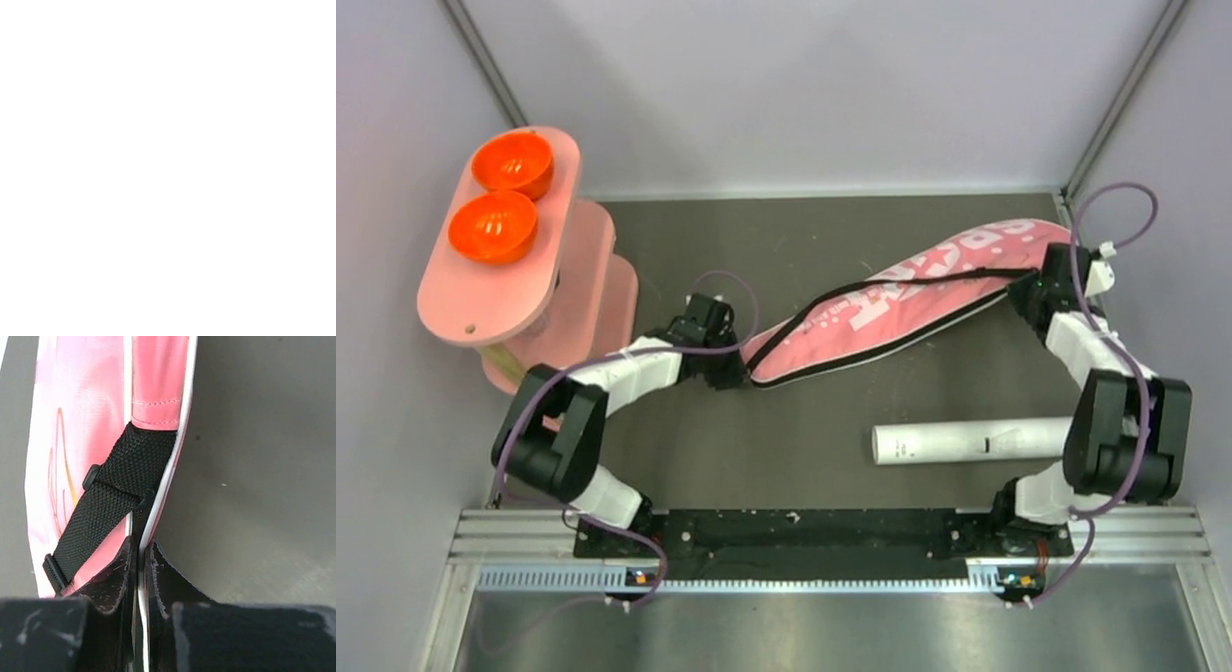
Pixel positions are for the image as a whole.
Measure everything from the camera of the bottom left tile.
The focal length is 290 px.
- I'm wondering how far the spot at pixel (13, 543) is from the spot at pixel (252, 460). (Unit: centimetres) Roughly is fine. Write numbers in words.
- thirty-six centimetres
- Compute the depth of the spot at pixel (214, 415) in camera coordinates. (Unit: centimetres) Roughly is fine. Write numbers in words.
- twenty-two centimetres
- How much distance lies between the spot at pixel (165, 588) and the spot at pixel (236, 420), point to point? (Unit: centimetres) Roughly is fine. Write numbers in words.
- sixteen centimetres
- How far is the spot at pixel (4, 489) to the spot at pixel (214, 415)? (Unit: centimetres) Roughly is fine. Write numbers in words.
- thirty-three centimetres
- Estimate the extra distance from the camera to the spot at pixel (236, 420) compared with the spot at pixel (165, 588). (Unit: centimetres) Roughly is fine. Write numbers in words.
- twelve centimetres
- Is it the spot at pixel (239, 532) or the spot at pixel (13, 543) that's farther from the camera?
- the spot at pixel (13, 543)
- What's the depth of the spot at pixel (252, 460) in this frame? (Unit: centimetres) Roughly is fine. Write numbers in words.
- twenty-one centimetres
